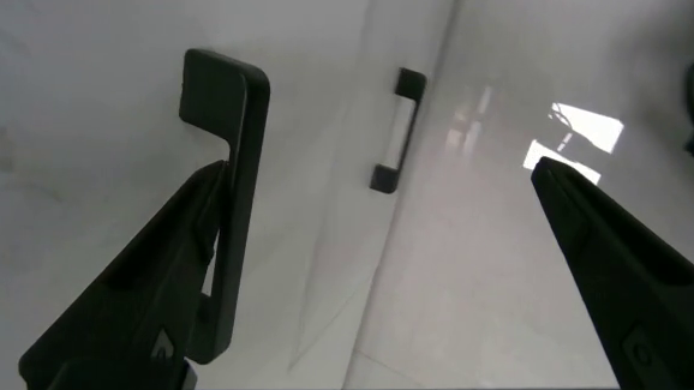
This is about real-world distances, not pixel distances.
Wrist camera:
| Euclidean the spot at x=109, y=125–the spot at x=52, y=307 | 0.055 m |
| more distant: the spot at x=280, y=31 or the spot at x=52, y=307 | the spot at x=280, y=31 |
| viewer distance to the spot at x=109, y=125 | 0.113 m |
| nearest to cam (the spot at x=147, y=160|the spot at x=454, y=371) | the spot at x=147, y=160 |
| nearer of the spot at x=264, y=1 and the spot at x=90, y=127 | the spot at x=90, y=127 |
